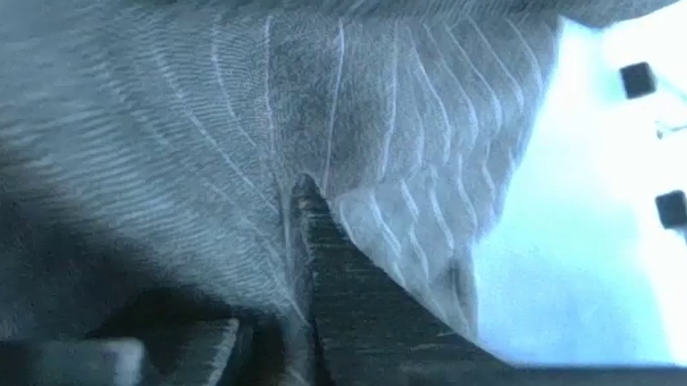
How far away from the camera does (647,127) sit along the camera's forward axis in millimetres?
775

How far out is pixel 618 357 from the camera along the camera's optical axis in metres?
0.547

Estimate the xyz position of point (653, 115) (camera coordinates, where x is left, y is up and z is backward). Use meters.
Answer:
(-0.272, 0.070, -0.773)

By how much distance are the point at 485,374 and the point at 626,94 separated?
0.749 meters

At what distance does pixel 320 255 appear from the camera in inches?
4.22

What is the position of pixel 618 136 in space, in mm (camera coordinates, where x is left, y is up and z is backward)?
(-215, 46, -688)

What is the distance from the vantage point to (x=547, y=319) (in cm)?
46.4

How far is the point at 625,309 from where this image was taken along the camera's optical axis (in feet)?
1.892

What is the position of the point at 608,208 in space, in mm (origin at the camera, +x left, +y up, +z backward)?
(-180, -9, -607)

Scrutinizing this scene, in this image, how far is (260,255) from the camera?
105 millimetres

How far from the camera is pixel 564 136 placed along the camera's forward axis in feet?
1.862

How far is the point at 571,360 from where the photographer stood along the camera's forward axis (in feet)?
1.577

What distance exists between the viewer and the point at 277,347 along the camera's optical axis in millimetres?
96
